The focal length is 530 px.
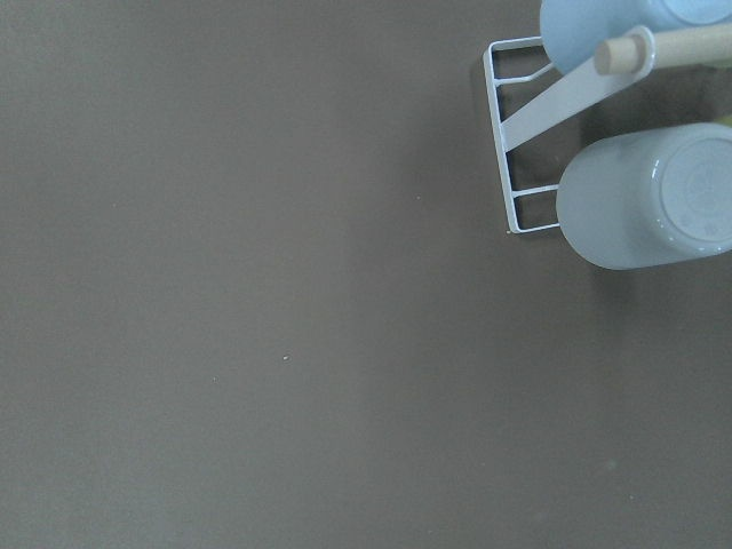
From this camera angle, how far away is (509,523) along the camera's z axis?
1.277 ft

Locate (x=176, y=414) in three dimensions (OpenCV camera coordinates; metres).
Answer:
(-0.132, 0.095, 0.369)

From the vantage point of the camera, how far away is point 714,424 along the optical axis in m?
0.40

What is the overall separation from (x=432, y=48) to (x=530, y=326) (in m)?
0.21

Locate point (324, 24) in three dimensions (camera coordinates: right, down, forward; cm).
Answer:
(-2.9, -17.4, 36.6)

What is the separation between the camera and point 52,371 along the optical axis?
1.189 ft

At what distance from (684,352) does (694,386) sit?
2.7cm

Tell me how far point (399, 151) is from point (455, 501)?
0.835 feet

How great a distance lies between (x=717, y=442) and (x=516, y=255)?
0.21 metres

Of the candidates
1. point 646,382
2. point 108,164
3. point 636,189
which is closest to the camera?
point 636,189

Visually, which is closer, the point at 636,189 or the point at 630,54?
the point at 630,54

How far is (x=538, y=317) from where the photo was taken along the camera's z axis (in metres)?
0.39

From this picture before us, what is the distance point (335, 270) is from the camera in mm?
373

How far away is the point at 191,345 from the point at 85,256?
93mm

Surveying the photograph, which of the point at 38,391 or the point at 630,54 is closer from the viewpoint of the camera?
the point at 630,54

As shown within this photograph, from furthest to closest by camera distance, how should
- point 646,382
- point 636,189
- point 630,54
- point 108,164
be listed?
point 646,382 > point 108,164 > point 636,189 > point 630,54

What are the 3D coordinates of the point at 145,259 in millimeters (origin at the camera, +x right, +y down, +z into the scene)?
(-151, -13, 364)

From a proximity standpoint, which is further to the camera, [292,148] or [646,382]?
[646,382]

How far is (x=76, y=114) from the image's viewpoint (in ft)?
1.17

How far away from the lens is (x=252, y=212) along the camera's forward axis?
1.207 ft

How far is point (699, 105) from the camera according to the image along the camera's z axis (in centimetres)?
38.8

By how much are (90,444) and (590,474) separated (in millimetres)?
358

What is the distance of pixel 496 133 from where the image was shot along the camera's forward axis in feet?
1.21
